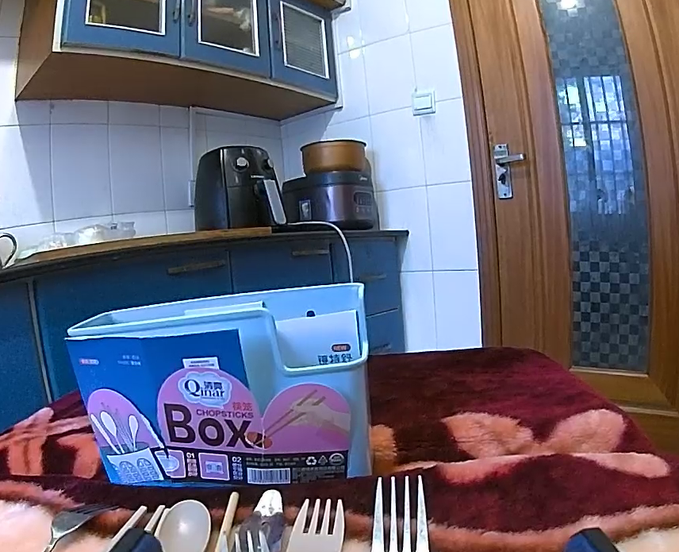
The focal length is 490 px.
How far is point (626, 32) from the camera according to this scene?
119.4 cm

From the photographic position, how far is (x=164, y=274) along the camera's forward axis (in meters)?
0.939

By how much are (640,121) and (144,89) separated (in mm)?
1469

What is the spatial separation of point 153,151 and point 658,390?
1754 millimetres

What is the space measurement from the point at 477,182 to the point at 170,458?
143.8 centimetres

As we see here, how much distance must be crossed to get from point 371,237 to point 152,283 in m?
0.807

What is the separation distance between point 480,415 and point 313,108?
1714 millimetres

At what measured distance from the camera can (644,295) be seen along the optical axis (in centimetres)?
125.5

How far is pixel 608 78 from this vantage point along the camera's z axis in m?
1.259

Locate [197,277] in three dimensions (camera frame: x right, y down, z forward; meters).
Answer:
(-0.301, -0.005, 1.007)

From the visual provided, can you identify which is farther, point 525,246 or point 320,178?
point 320,178

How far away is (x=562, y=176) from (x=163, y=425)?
4.652ft

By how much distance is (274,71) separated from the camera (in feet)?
4.966

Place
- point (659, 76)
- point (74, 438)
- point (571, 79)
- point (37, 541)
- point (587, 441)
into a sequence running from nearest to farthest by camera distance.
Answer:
point (37, 541)
point (587, 441)
point (74, 438)
point (659, 76)
point (571, 79)

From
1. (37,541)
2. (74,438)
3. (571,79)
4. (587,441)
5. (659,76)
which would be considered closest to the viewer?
(37,541)

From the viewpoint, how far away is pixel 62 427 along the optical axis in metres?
0.410

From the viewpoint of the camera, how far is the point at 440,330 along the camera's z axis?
65.18 inches

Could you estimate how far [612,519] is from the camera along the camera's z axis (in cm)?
18.4

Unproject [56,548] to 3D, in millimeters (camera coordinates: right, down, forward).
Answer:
(-158, 136, 201)

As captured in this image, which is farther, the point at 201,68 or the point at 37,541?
the point at 201,68

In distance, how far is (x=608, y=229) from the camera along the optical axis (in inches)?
51.69

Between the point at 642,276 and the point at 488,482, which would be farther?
the point at 642,276

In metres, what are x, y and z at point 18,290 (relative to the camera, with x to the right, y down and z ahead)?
(-0.534, -0.008, 0.690)
